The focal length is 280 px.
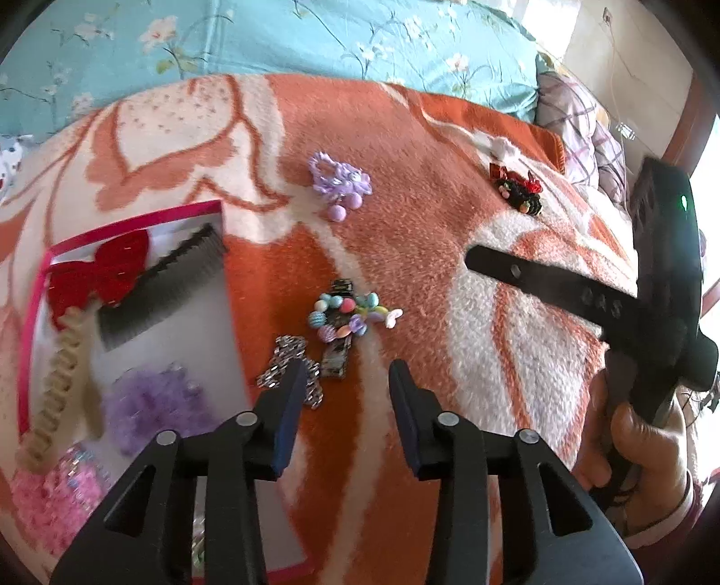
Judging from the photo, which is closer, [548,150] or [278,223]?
[278,223]

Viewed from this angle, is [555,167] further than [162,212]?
Yes

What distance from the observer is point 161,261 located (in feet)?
0.632

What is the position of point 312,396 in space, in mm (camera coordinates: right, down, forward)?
(-25, 73, 189)

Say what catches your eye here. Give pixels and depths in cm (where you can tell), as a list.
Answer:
- orange-and-white blanket (405, 252): 25.6 cm
- lilac hair tie (340, 185)
- pink-rimmed tray (34, 297)
- black-and-red hair tie (518, 189)
- purple scrunchie (153, 405): 12.5 cm
- silver chain (284, 358)

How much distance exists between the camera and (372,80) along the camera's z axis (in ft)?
1.340

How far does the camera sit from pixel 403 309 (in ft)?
0.732

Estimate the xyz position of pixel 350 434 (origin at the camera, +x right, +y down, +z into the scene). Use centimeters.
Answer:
(0.3, 9.5, 17.1)

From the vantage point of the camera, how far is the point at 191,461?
6.2 cm

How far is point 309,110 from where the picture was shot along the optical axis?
0.358 meters

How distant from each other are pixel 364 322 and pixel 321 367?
4.9 centimetres

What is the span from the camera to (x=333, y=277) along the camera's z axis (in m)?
0.244

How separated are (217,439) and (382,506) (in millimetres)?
130

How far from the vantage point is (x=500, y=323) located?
0.218 m

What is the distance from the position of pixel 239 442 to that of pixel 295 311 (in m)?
0.162

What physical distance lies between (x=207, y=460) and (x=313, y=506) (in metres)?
0.120

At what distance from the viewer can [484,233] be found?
0.279 meters
